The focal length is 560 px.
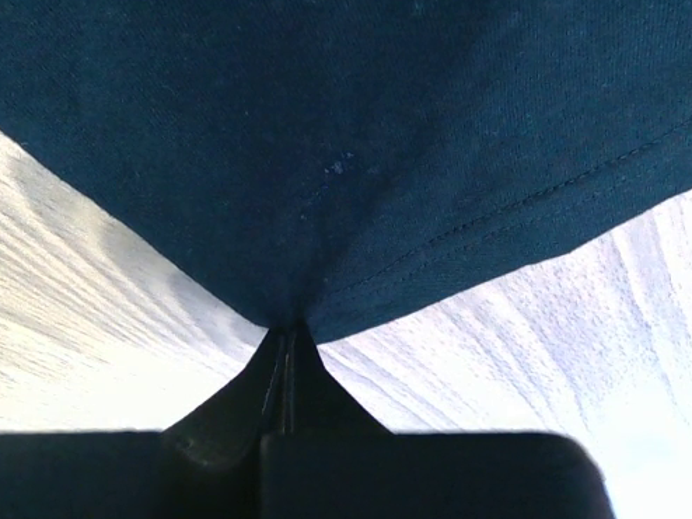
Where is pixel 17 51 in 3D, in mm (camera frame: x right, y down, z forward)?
(-50, -31, 80)

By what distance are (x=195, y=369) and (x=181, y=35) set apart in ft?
0.335

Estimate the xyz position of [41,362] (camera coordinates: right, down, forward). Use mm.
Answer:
(-84, 28, 146)

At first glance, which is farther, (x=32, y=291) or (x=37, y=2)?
(x=32, y=291)

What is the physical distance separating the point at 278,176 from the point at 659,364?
16.2cm

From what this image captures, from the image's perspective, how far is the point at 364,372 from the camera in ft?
0.568

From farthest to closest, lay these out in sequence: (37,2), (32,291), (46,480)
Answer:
(32,291)
(37,2)
(46,480)

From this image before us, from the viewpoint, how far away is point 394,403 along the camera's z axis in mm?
194

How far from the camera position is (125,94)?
8.9 centimetres

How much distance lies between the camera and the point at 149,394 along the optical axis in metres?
0.167

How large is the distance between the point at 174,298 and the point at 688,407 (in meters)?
0.218

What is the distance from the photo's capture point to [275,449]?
3.4cm

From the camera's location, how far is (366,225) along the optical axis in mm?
121

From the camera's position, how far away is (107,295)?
128 mm

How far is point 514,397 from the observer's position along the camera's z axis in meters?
0.204

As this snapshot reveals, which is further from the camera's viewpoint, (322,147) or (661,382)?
(661,382)

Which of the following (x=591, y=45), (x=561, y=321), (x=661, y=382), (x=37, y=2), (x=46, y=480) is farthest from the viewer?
(x=661, y=382)

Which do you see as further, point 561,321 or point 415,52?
point 561,321

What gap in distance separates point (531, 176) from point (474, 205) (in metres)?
0.013

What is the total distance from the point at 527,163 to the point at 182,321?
9.0 centimetres

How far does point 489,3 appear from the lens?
8.7cm

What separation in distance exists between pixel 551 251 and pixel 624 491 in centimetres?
25.5

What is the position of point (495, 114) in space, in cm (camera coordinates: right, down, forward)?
(2.7, -2.7, 10.4)
